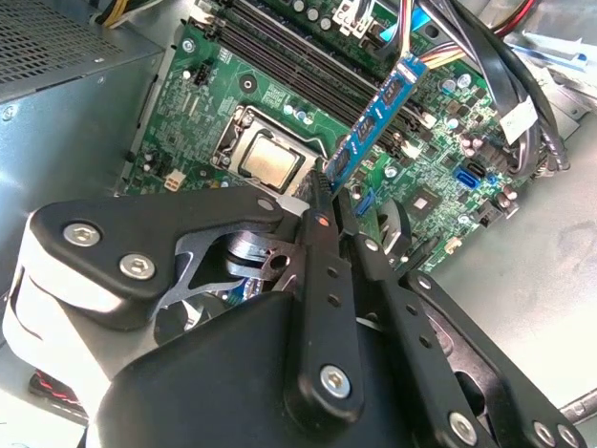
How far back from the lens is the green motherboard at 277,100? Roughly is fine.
25 centimetres

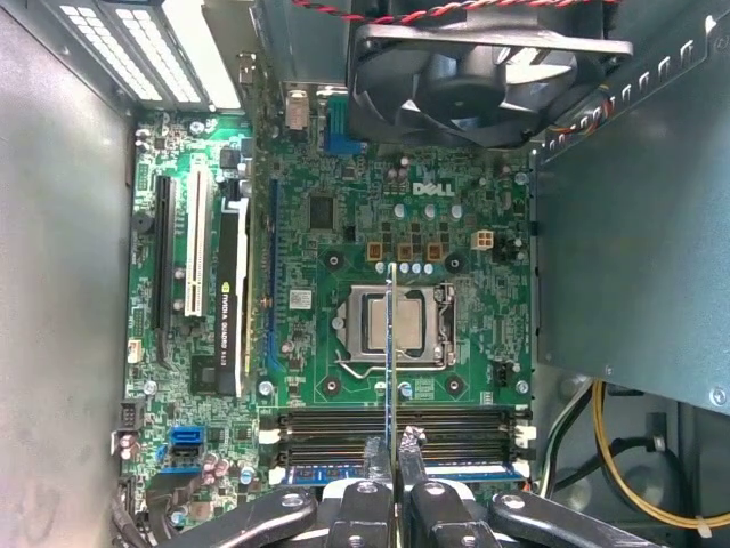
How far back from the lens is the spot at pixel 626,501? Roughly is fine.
24 centimetres

